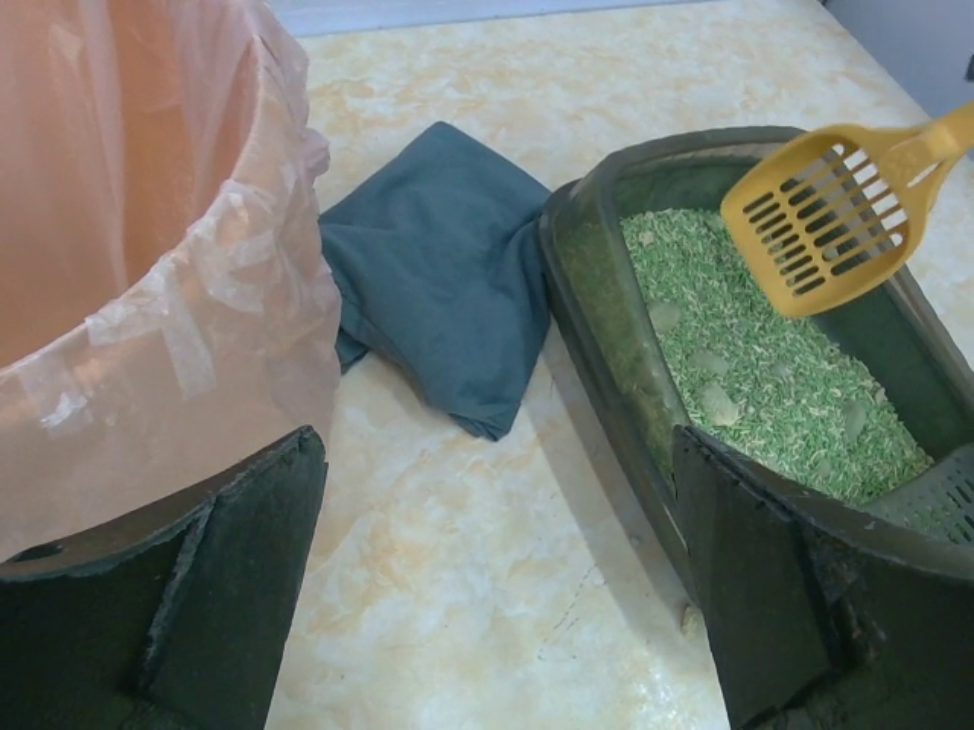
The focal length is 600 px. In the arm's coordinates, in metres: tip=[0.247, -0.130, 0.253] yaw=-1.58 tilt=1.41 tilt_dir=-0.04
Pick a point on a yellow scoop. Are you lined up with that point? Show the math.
Yellow scoop: at (814, 228)
Going straight down, the gripper lands at: (440, 601)
Gap right in the picture ≈ 0.226 m
Gap up in the picture ≈ 0.215 m
Picture right, in the arm's axes = (cos(yaw), sin(yaw)) = (cos(-1.58), sin(-1.58)) = (-0.009, -1.000)
Picture up, in the arm's axes = (-sin(yaw), cos(yaw)) = (1.000, -0.009)
Move = gap right × picture right + gap up × picture up = 0.226 × (-0.009, -1.000) + 0.215 × (1.000, -0.009) = (0.213, -0.228) m
New position = tip + move = (0.247, -0.130) + (0.213, -0.228) = (0.460, -0.358) m
Length of the move = √(0.213² + (-0.228)²) = 0.312 m
Lined up (within 0.02 m)? 0.312 ≥ 0.02, so no
